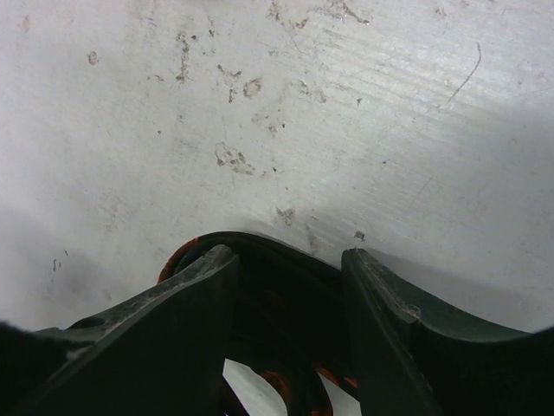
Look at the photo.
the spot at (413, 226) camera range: 5.4 in
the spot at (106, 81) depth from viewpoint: 7.8 in
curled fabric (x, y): (278, 253)
